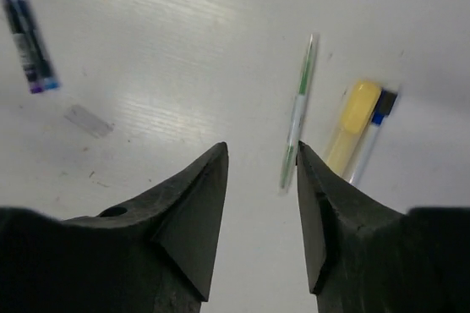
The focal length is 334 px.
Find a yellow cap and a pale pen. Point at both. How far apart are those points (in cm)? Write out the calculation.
Yellow cap: at (355, 120), depth ≈ 28.1 cm
Pale pen: at (298, 107), depth ≈ 29.7 cm
Gap in the image plane ≈ 4.8 cm
Depth gap = 29.7 - 28.1 = 1.6 cm
Distance = √(gap in the image plane² + depth gap²) = √(4.8² + 1.6²) = 5.1 cm
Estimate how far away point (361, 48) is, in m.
0.282
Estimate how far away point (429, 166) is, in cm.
29.9
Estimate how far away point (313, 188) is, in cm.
9.6
